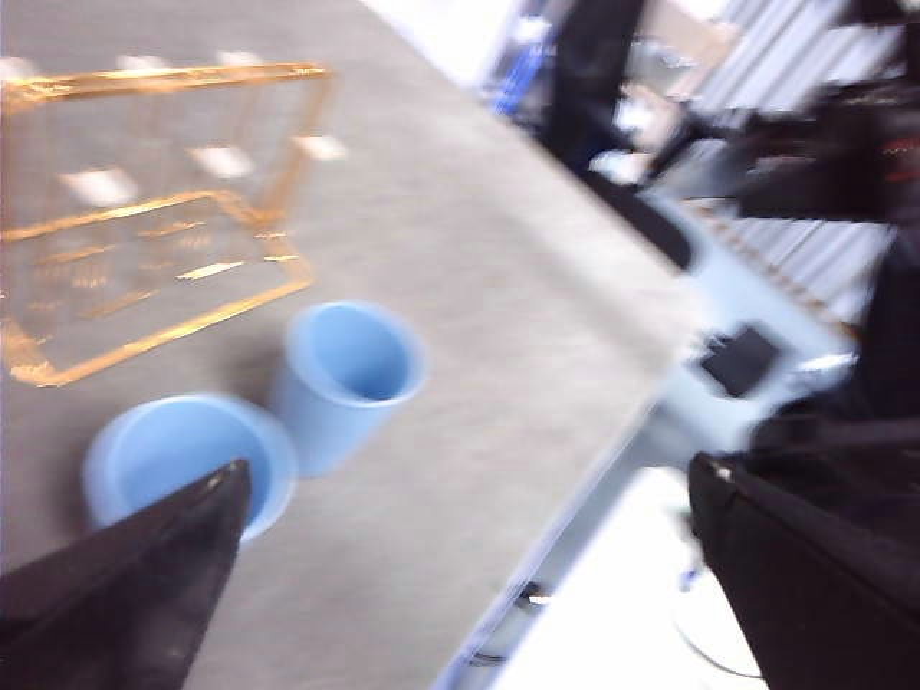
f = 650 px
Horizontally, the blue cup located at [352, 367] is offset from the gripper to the left.
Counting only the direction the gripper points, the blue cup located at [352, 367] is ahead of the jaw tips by 32 centimetres.
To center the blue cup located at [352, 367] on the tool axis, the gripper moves 8 centimetres to the left and 11 centimetres down.
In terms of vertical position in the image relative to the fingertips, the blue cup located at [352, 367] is further up.
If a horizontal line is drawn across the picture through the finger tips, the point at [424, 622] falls below it.
